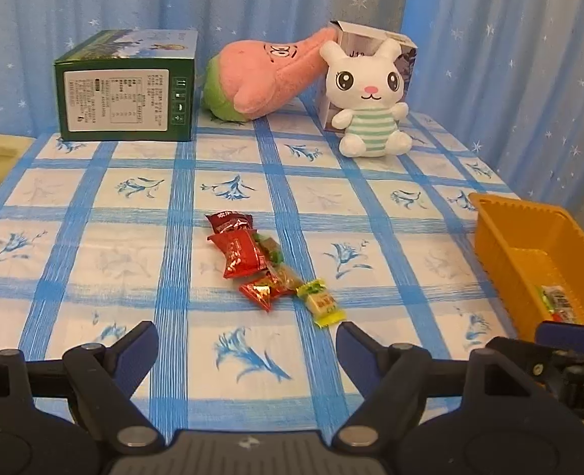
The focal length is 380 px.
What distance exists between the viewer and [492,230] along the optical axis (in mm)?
390

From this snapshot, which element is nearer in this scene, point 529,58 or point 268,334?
point 268,334

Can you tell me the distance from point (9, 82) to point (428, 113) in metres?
1.186

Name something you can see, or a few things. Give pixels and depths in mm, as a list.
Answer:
- yellow candy [321,303]: 337 mm
- table [66,270]: 315 mm

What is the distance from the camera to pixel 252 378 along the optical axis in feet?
0.920

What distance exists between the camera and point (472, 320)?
368 millimetres

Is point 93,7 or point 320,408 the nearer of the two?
point 320,408

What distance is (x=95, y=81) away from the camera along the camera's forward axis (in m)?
0.445

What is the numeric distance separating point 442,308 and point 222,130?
42.3 centimetres

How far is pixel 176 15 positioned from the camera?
0.749 meters

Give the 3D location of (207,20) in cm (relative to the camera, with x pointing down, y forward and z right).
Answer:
(-49.7, 74.6, -18.1)

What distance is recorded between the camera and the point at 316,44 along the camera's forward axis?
567 mm

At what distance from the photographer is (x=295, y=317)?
335 mm

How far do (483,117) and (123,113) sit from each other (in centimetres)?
82.6

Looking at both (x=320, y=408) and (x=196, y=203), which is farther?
(x=196, y=203)

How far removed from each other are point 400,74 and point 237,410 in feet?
1.879

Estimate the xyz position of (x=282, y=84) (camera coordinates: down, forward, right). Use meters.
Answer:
(-0.253, 0.591, -0.012)

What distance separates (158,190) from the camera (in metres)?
0.431
